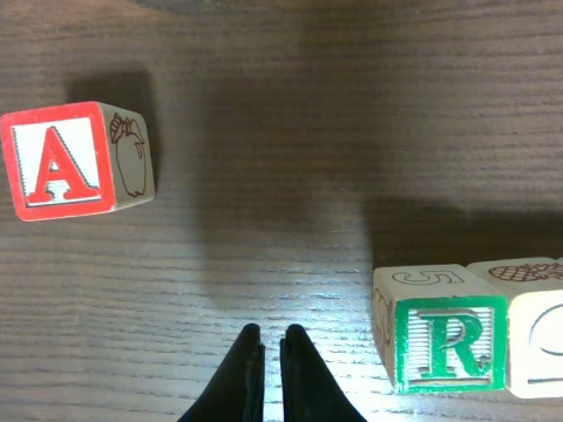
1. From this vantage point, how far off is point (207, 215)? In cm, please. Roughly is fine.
Around 13 cm.
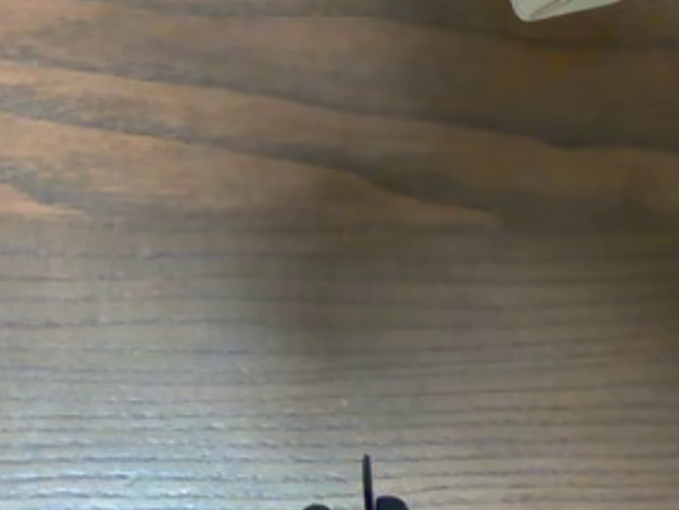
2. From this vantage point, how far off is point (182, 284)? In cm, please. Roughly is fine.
Around 19 cm.
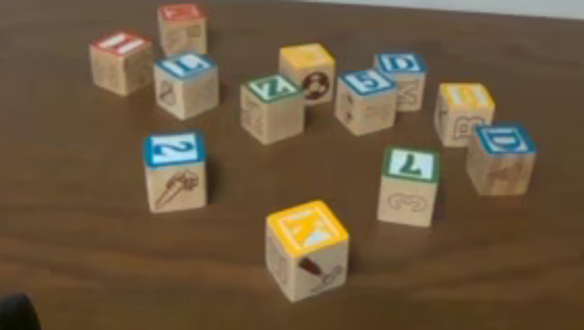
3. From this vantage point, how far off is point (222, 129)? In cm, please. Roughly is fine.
Around 44 cm.
